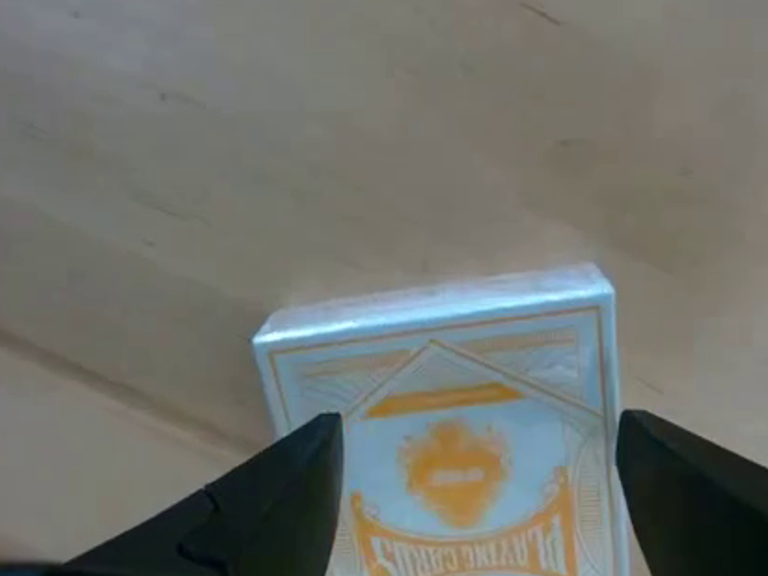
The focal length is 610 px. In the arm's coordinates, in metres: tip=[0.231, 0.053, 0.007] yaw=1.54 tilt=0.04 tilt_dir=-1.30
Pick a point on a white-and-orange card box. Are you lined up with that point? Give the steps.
White-and-orange card box: pixel (465, 370)
Going straight down, the gripper lands at: (484, 419)
Gap right in the image ≈ -0.003 m
Gap up in the image ≈ 0.010 m
Image right, in the arm's axes = (cos(yaw), sin(yaw)) = (cos(1.54), sin(1.54)) = (0.031, 1.000)
Image up, in the arm's axes = (-sin(yaw), cos(yaw)) = (-1.000, 0.031)
Move = gap right · image right + gap up · image up = -0.003 · (0.031, 1.000) + 0.010 · (-1.000, 0.031) = (-0.010, -0.003) m
Target = tip + move = (0.231, 0.053) + (-0.010, -0.003) = (0.221, 0.050) m
Distance to move = √((-0.010)² + (-0.003)²) = 0.010 m
Lined up (within 0.02 m)? 0.010 < 0.02, so yes
